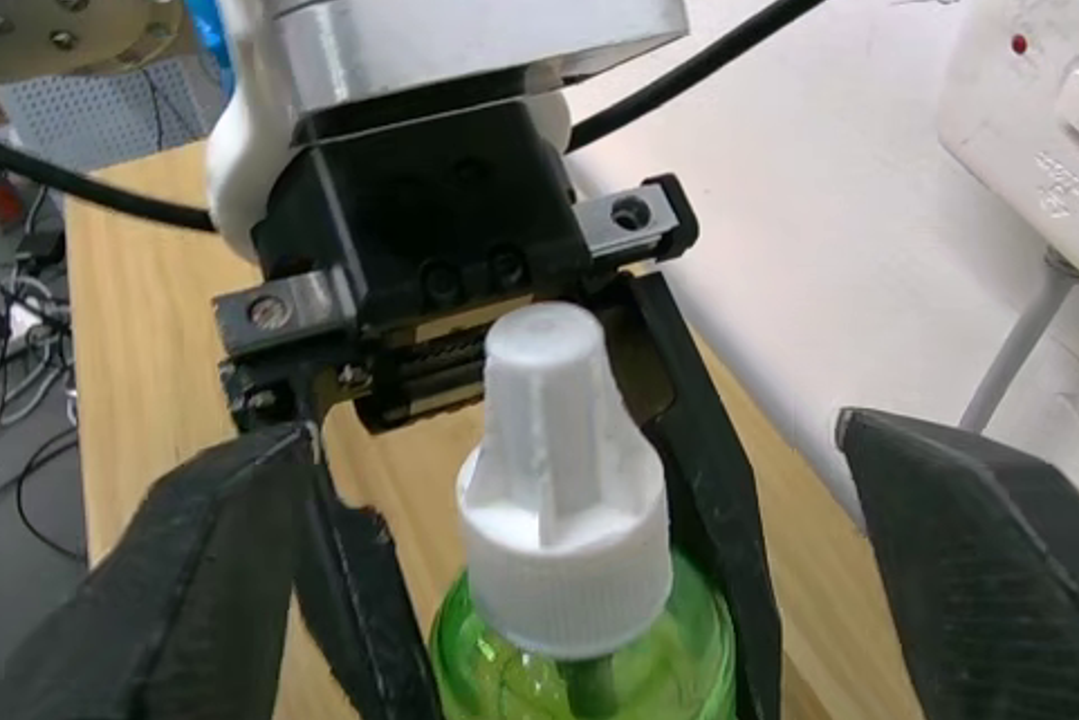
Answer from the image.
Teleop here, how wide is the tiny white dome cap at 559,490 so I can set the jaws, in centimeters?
roughly 2.4 centimeters
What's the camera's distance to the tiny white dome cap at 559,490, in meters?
roughly 0.097 meters
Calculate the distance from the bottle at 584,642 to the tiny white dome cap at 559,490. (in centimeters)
roughly 2.0 centimeters
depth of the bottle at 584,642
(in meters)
roughly 0.103 meters
